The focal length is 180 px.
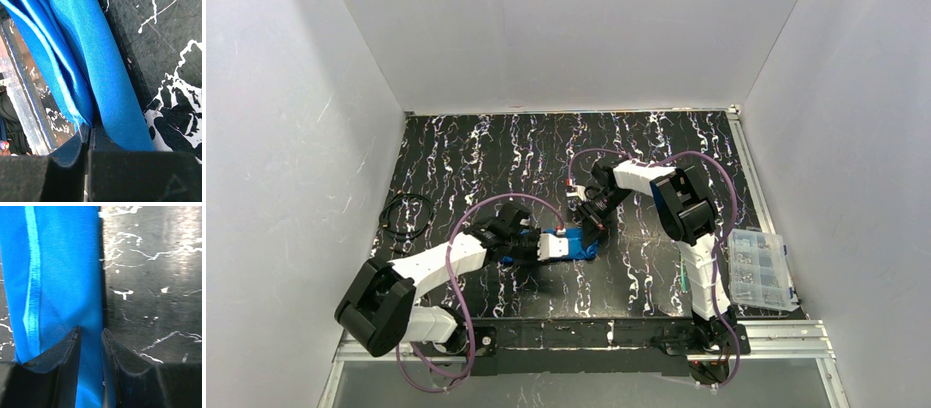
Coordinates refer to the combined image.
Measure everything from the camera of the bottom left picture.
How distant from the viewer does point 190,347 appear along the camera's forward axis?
16.4 cm

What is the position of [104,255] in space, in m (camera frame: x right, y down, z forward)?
(0.003, -0.045, 0.158)

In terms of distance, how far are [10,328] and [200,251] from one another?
19.2 centimetres

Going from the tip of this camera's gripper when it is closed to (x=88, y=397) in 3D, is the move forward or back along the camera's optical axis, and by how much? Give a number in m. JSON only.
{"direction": "forward", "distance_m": 0.027}

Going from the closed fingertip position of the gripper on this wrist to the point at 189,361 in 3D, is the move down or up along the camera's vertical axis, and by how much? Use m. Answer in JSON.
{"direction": "down", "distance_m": 0.030}

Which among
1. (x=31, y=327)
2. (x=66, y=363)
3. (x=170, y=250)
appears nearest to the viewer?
(x=66, y=363)

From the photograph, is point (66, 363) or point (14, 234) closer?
point (66, 363)

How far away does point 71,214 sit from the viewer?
0.472 ft

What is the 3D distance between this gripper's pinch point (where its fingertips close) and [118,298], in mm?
39

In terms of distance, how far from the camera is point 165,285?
15.5 centimetres

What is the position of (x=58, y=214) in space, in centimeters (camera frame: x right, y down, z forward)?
(-3.4, -7.4, 14.5)

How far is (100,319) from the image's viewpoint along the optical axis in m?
0.16

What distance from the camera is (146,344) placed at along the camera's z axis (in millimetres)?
170

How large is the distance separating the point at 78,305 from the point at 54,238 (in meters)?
0.06

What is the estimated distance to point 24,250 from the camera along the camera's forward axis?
15.9cm

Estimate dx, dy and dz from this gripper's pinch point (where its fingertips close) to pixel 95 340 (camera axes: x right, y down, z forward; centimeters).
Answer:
(0.4, 1.1, 1.6)

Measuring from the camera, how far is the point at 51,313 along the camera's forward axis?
6.53 inches

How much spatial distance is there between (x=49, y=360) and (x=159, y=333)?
0.378ft

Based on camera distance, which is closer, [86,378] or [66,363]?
[66,363]

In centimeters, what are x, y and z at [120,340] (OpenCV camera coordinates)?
(1.9, 3.2, 17.3)

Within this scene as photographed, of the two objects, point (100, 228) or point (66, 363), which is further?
point (100, 228)

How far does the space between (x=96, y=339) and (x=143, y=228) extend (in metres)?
0.10

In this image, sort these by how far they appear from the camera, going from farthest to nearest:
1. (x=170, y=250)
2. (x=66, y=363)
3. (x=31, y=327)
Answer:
(x=31, y=327) > (x=170, y=250) > (x=66, y=363)

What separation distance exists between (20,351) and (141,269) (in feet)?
0.47

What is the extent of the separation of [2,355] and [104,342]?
146 millimetres

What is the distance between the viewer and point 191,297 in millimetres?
154

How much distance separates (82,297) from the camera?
6.19 inches
